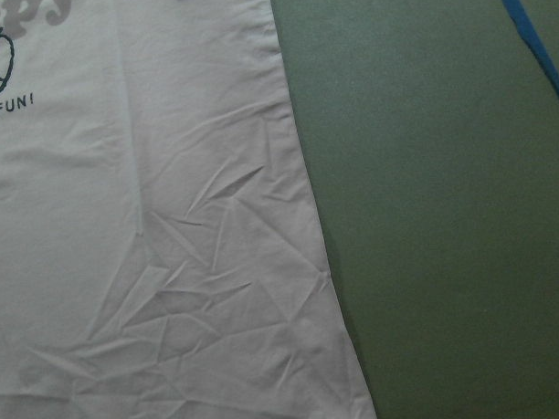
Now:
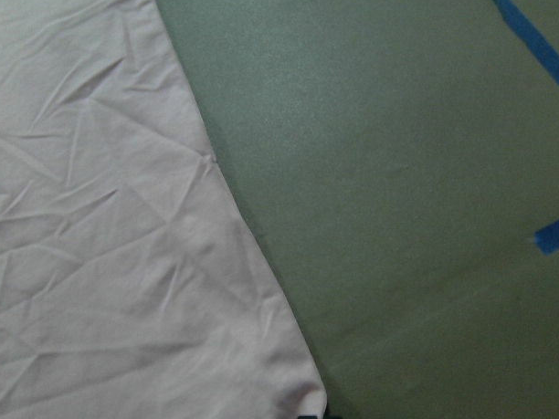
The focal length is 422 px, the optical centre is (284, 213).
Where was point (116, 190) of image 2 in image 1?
[250, 283]
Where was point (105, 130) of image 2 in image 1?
[245, 228]
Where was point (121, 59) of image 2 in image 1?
[262, 167]
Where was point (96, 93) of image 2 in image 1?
[239, 194]
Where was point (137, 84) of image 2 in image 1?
[273, 193]
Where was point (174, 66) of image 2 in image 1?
[304, 182]
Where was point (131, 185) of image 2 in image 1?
[262, 281]
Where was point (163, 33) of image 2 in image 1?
[297, 149]
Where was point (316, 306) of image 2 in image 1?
[393, 411]
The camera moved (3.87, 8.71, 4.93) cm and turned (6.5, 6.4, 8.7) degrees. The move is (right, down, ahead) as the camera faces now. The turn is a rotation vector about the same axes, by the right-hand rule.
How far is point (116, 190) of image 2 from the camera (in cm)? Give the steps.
Same point in image 1: (250, 283)
Lens distortion: small
Without the rotation = (250, 283) rotated by (-6.5, -6.4, -8.7) degrees = (216, 343)
Parallax in y = 343 - 190 = 153 px
Pixels from centre = 343 - 213 = 130 px
Depth = (focal length · move down - pixels from centre · move ahead) / parallax = (422 · 8.71 - 130 · 4.93) / 153 = (3675.62 - 640.9) / 153 = 3034.72 / 153 = 19.8 cm
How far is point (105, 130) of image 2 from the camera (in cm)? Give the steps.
Same point in image 1: (245, 228)
Lens distortion: small
Without the rotation = (245, 228) rotated by (-6.5, -6.4, -8.7) degrees = (203, 286)
Parallax in y = 286 - 130 = 156 px
Pixels from centre = 286 - 213 = 73 px
Depth = (focal length · move down - pixels from centre · move ahead) / parallax = (422 · 8.71 - 73 · 4.93) / 156 = (3675.62 - 359.89) / 156 = 3315.73 / 156 = 21.3 cm
